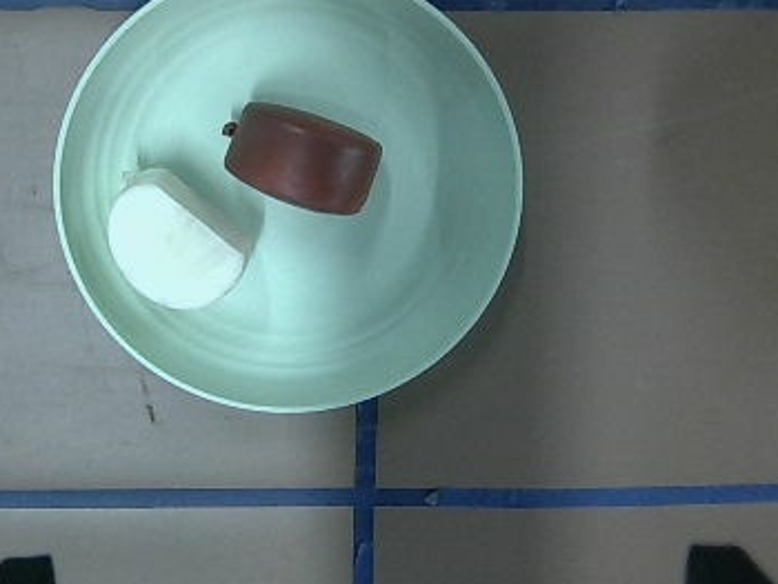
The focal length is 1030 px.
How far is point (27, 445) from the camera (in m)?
0.496
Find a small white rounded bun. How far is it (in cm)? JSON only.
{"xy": [176, 247], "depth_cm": 43.3}
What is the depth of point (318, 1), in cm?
43.9
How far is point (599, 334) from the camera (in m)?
0.483
